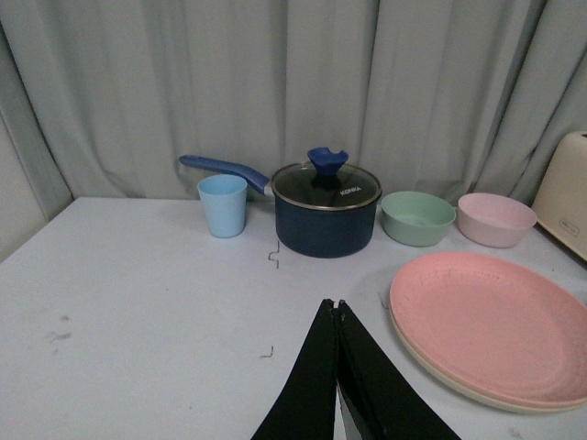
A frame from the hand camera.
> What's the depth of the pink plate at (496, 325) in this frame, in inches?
Around 16.9 in.
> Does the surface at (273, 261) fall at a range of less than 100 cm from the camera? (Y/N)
Y.
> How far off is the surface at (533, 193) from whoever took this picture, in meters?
Around 0.658 m.
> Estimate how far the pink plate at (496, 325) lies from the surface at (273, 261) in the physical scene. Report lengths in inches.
Around 11.8 in.
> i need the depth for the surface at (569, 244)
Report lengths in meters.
Around 0.562 m.
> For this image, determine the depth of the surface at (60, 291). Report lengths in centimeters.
Around 48.3 cm.
